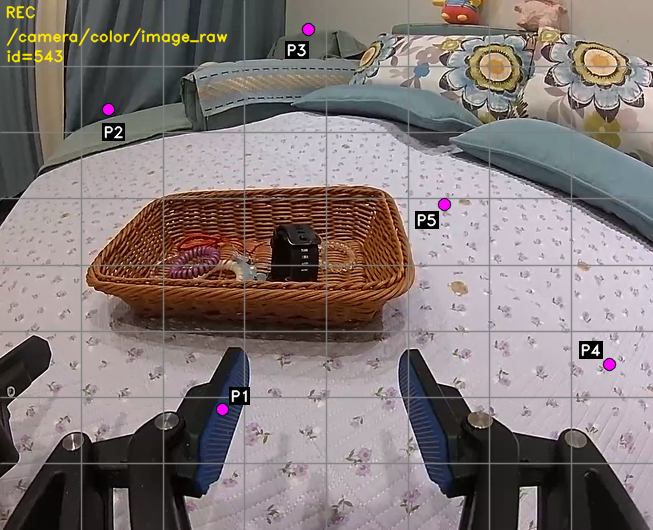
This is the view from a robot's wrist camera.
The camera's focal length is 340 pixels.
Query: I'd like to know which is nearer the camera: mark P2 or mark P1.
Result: Mark P1
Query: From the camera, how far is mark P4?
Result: 224 mm
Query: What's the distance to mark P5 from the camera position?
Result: 520 mm
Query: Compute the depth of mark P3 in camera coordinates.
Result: 1835 mm
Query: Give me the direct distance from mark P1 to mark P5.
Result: 504 mm
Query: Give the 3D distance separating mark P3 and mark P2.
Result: 1412 mm
